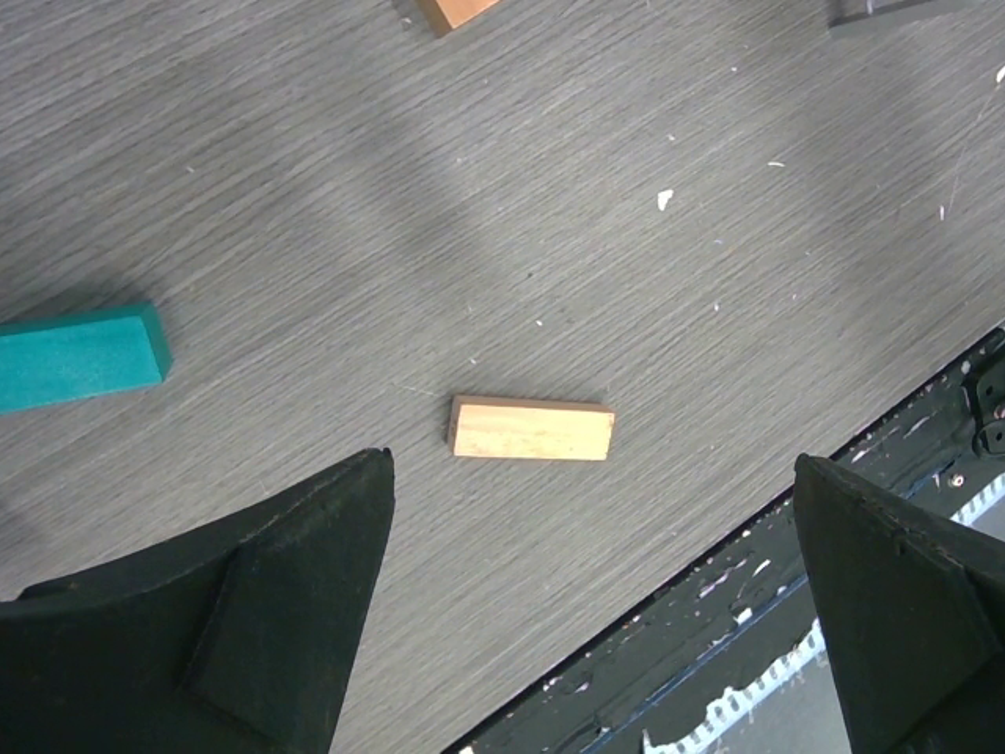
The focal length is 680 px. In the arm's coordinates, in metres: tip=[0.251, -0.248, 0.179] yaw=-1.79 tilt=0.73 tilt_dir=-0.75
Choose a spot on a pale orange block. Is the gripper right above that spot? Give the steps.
Pale orange block: at (503, 428)
Spot straight below the gripper: (438, 334)
Error right in the picture ≈ 0.024 m
Error up in the picture ≈ -0.042 m
Picture right, in the arm's axes = (cos(yaw), sin(yaw)) = (cos(-1.79), sin(-1.79)) = (-0.217, -0.976)
Picture up, in the arm's axes = (-sin(yaw), cos(yaw)) = (0.976, -0.217)
Move = error right × picture right + error up × picture up = 0.024 × (-0.217, -0.976) + (-0.042) × (0.976, -0.217) = (-0.046, -0.014) m
New position = tip + move = (0.251, -0.248) + (-0.046, -0.014) = (0.205, -0.262) m
Distance to move = √((-0.046)² + (-0.014)²) = 0.048 m
Lined up (within 0.02 m)? 0.048 ≥ 0.02, so no
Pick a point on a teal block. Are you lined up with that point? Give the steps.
Teal block: at (87, 354)
Spot straight below the gripper: (438, 334)
Error right in the picture ≈ -0.120 m
Error up in the picture ≈ 0.007 m (as if seen from straight overhead; perspective puts the point's pixel below the landing spot)
Picture right, in the arm's axes = (cos(yaw), sin(yaw)) = (cos(-1.79), sin(-1.79)) = (-0.217, -0.976)
Picture up, in the arm's axes = (-sin(yaw), cos(yaw)) = (0.976, -0.217)
Move = error right × picture right + error up × picture up = -0.120 × (-0.217, -0.976) + 0.007 × (0.976, -0.217) = (0.033, 0.116) m
New position = tip + move = (0.251, -0.248) + (0.033, 0.116) = (0.284, -0.132) m
Distance to move = √(0.033² + 0.116²) = 0.121 m
Lined up (within 0.02 m)? 0.121 ≥ 0.02, so no
